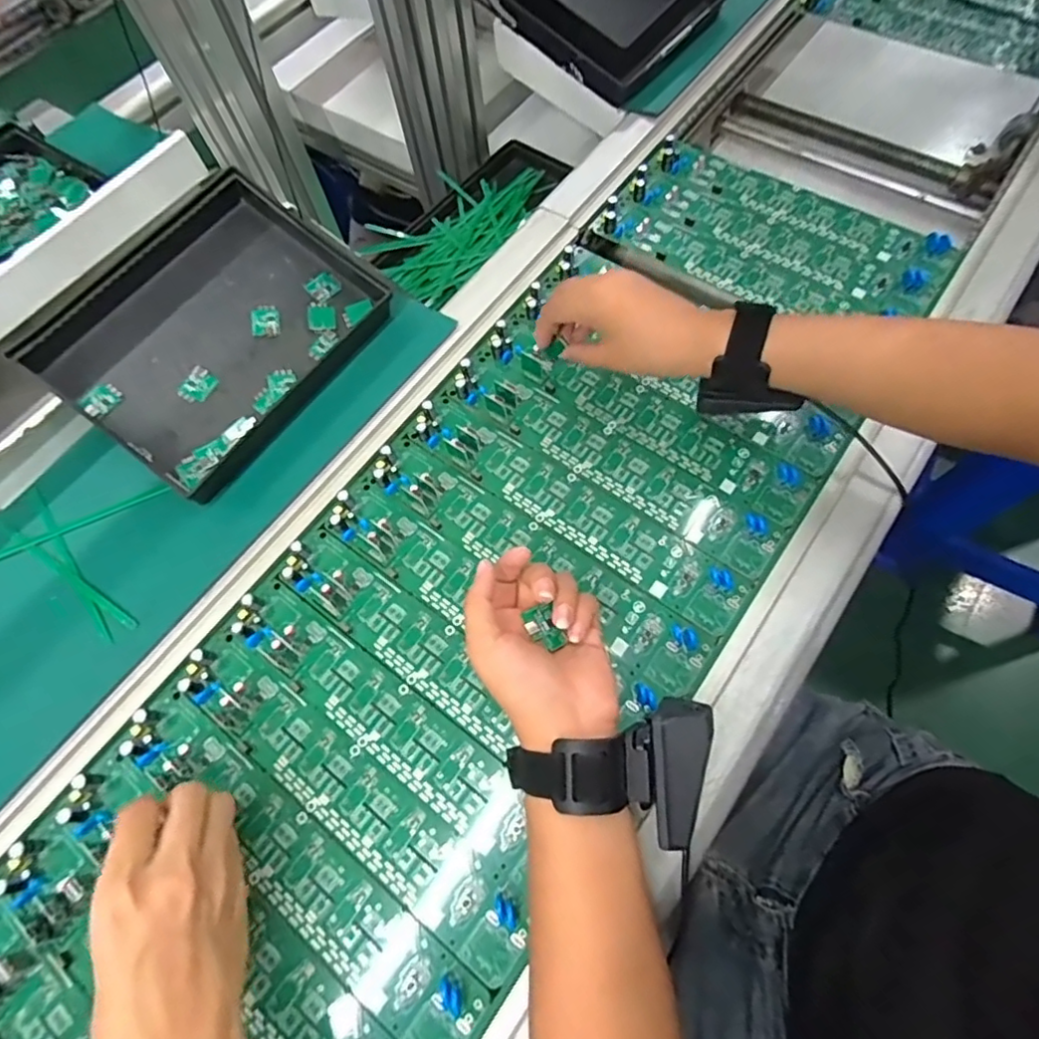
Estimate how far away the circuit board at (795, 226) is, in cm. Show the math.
Opposite edges: (619, 196), (932, 305)
Actual size ≈ 28.5 cm
Size in pixels = √((932 - 619)² + (305 - 196)²) = 331 px
Focal length ≈ 600 px
Distance = focal length × actual size / size in pixels = 600 × 28.5 / 331 = 51.7 cm
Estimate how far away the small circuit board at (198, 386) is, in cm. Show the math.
Opposite edges: (210, 371), (187, 401)
Actual size ≈ 2.9 cm
Size in pixels = √((210 - 187)² + (401 - 371)²) = 38 px
Distance = focal length × actual size / size in pixels = 600 × 2.9 / 38 = 45.8 cm
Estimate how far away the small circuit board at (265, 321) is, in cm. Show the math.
Opposite edges: (265, 305), (265, 337)
Actual size ≈ 2.6 cm
Size in pixels = 337 - 305 = 32 px
Distance = focal length × actual size / size in pixels = 600 × 2.6 / 32 = 48.8 cm
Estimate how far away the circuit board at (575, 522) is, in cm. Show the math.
Opposite edges: (424, 403), (751, 595)
Actual size ≈ 27.5 cm
Size in pixels = √((751 - 424)² + (595 - 403)²) = 379 px
Distance = focal length × actual size / size in pixels = 600 × 27.5 / 379 = 43.5 cm
